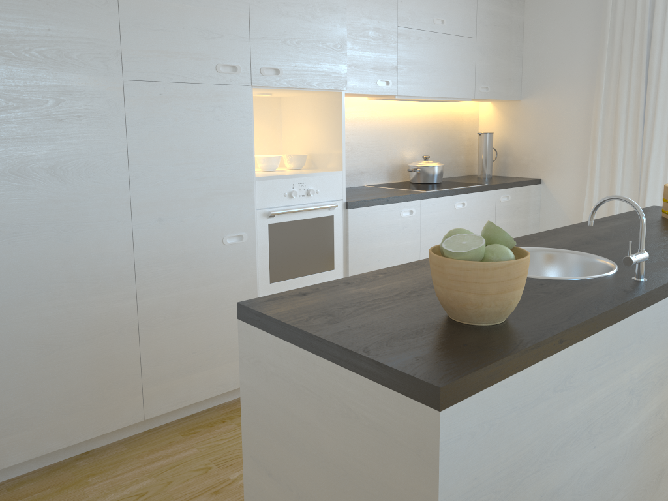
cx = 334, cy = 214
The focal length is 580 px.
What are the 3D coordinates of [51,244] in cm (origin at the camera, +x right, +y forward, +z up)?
(-107, 219, -11)

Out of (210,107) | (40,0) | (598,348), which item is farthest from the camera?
(210,107)

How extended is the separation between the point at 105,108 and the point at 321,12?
1214mm

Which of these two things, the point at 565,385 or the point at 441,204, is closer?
the point at 565,385

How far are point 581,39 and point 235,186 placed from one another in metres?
2.85

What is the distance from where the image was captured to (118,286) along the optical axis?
2.38 m

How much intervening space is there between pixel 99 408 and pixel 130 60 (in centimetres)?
143

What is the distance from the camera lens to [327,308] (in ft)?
4.23

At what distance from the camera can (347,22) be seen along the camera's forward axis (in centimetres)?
329

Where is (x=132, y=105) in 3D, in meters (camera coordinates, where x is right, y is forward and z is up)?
(-0.82, 2.34, 0.44)

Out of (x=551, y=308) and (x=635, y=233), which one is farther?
(x=635, y=233)

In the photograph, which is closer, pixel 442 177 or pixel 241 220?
pixel 241 220

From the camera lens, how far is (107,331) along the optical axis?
2.37 meters

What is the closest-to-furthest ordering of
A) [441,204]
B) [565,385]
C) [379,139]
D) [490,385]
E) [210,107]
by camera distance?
[490,385], [565,385], [210,107], [441,204], [379,139]

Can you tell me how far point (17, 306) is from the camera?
7.02 ft

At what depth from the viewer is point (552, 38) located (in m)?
4.27

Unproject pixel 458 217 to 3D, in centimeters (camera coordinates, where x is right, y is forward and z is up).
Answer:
(82, 382, -2)

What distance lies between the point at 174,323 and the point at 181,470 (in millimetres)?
600

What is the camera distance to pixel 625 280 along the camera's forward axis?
1.49 m

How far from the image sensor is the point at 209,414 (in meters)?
2.76

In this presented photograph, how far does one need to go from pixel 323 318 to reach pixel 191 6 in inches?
69.2

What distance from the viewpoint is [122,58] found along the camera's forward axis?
7.53 feet

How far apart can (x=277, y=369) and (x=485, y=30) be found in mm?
3527
